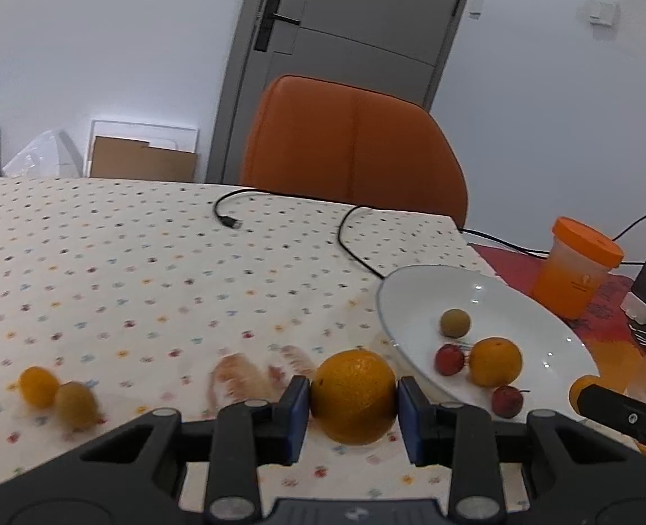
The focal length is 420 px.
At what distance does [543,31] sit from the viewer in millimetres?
1090

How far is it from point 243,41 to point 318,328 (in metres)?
1.515

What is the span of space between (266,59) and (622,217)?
138.6cm

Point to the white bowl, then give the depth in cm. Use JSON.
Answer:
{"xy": [415, 299], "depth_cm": 36.9}

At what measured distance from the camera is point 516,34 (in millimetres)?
1222

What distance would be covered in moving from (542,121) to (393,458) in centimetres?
121.2

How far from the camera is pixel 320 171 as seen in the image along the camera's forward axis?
702mm

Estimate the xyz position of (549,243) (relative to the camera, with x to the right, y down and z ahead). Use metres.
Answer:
(0.644, -0.061, 1.071)

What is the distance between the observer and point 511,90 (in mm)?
1255

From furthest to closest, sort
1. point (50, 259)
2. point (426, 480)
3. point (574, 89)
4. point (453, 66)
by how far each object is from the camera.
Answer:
point (453, 66) → point (574, 89) → point (50, 259) → point (426, 480)

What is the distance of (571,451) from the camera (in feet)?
0.246

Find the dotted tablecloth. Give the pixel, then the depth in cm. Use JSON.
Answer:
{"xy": [136, 272], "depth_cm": 34.1}

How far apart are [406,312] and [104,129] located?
1630 millimetres

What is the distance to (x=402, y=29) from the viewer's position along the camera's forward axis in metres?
1.575

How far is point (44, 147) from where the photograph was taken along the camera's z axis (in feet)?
4.336

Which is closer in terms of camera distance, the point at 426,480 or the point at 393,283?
the point at 426,480

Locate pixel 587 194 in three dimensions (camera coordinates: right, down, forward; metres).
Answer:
(0.694, -0.190, 0.940)

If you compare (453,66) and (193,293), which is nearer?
(193,293)

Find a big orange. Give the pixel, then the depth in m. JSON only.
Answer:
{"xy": [352, 396], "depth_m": 0.130}

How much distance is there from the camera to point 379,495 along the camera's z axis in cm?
20.9
